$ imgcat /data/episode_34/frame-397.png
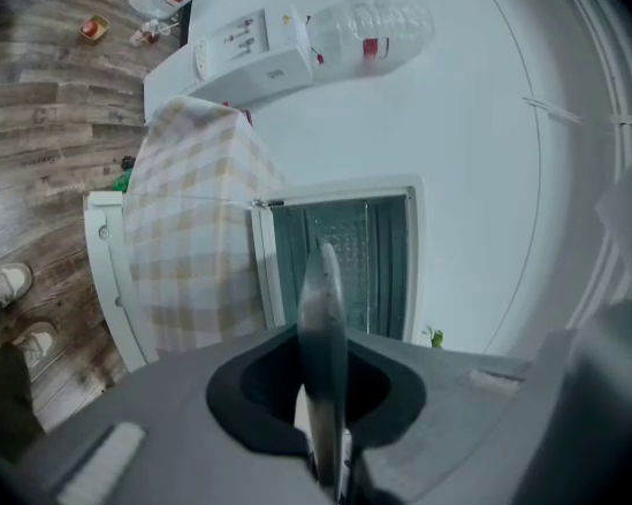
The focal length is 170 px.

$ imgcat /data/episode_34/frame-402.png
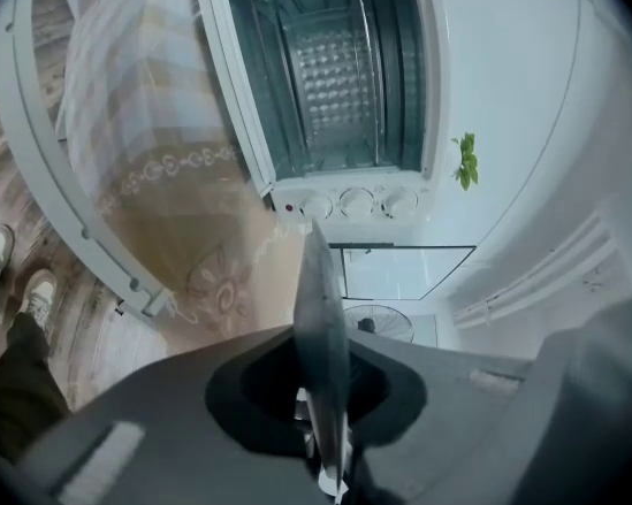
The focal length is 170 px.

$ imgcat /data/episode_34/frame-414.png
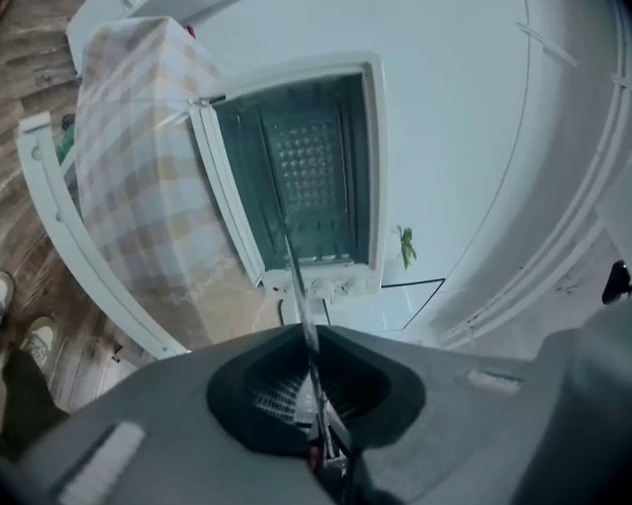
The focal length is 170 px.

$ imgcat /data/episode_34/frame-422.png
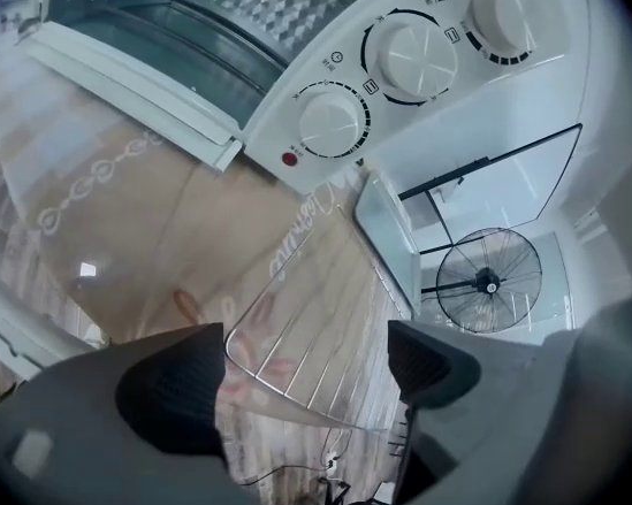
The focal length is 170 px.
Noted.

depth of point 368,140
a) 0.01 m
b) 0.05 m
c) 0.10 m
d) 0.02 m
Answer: c) 0.10 m
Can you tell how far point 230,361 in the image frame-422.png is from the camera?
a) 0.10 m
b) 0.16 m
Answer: a) 0.10 m
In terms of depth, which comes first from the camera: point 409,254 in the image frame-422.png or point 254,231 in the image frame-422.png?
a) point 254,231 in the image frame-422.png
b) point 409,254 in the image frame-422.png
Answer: a) point 254,231 in the image frame-422.png
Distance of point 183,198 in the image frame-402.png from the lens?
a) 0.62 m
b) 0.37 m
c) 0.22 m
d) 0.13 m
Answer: d) 0.13 m
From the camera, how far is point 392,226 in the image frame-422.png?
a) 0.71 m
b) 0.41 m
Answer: b) 0.41 m
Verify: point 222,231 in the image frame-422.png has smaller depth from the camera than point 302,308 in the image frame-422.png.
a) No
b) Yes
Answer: b) Yes
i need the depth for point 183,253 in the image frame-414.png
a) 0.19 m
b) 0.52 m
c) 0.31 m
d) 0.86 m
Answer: a) 0.19 m
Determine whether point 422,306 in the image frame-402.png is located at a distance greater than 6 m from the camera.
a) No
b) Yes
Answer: a) No
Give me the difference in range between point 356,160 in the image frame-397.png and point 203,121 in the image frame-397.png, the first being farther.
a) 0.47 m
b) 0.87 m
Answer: a) 0.47 m
